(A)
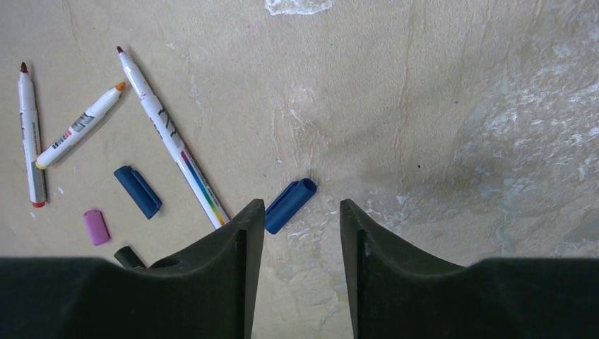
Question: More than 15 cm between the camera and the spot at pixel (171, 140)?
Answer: yes

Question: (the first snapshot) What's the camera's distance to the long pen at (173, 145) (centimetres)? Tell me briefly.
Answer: It's roughly 18.8 cm from the lens.

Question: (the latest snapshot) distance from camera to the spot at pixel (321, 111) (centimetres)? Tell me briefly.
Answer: 15.6 cm from the camera.

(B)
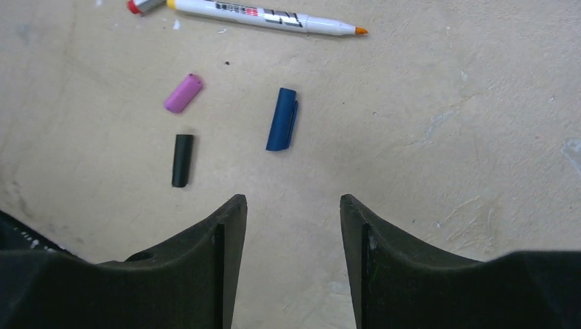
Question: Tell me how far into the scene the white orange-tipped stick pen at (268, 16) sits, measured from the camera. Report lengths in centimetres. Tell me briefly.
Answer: About 18.1 cm from the camera.

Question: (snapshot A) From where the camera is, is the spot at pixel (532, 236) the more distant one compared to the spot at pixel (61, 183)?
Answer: no

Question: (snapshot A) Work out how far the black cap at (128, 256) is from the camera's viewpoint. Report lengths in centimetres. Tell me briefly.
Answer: 26.1 cm from the camera.

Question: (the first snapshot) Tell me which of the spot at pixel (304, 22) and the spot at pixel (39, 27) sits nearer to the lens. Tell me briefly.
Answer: The nearer one is the spot at pixel (304, 22).

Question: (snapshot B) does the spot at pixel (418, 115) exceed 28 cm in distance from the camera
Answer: no

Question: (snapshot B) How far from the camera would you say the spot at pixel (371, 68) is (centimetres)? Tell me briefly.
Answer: The depth is 17.9 cm.

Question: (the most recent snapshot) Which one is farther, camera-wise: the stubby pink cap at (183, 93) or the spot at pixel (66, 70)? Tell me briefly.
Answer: The spot at pixel (66, 70) is further.

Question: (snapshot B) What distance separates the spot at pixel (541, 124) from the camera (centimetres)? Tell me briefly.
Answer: Approximately 16.0 cm.

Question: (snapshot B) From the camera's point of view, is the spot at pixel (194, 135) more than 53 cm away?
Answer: no

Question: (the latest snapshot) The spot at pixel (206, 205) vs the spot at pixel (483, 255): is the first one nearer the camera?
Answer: no

